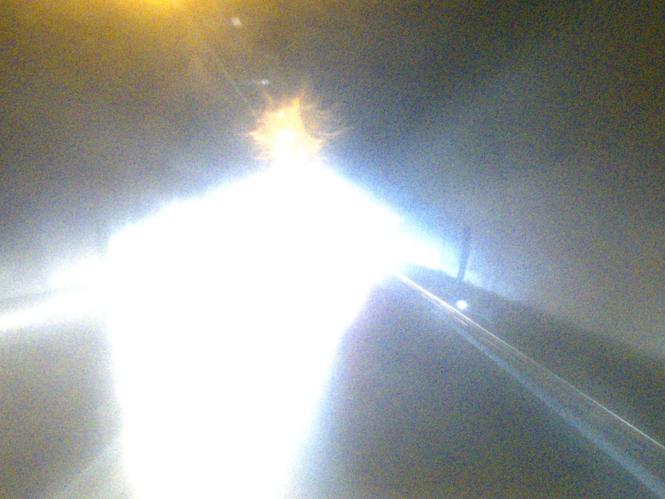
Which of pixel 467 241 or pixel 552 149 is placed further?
pixel 467 241

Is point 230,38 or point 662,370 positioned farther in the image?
point 230,38

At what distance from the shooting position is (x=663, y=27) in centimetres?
873

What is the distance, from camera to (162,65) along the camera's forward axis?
716 inches

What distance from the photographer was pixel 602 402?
7.41 meters

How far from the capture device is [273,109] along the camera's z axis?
24.5 m

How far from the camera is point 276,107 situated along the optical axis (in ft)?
80.7

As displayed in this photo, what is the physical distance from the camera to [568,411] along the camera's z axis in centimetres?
722

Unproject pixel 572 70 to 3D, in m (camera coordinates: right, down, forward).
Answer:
(3.60, -2.55, 12.16)

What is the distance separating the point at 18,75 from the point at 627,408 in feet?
43.7

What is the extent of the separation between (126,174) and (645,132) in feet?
61.1

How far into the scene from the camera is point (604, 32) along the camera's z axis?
35.1 ft

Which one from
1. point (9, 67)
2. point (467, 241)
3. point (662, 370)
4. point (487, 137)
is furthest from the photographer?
point (467, 241)

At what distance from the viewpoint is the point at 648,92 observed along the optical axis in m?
9.53

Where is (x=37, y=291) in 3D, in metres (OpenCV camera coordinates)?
(-6.19, 0.84, 17.56)

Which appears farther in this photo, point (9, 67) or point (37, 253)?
point (37, 253)

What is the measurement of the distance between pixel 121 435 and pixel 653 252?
6534 millimetres

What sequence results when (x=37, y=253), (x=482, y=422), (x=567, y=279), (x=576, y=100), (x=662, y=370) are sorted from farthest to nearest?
(x=37, y=253) → (x=567, y=279) → (x=576, y=100) → (x=662, y=370) → (x=482, y=422)

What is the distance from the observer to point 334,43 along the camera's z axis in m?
16.3

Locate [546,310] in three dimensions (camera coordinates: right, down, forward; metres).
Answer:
(3.70, 1.00, 14.14)

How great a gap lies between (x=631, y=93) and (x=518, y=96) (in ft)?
18.5

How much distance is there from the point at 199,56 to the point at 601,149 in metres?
9.29

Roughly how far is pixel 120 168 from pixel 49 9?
11696 mm
